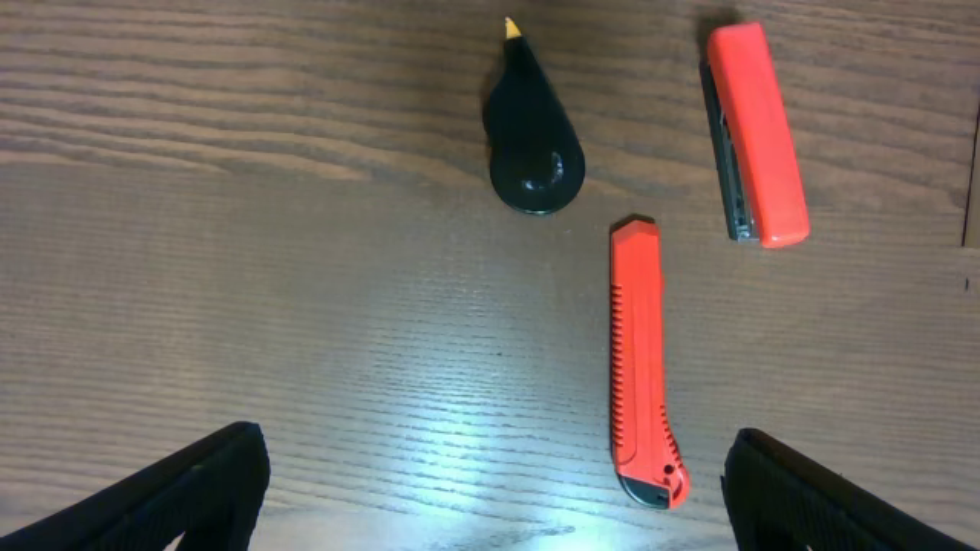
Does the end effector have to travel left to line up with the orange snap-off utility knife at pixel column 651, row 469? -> no
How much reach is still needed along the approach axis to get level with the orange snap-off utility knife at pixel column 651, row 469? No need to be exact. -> approx. 11 centimeters
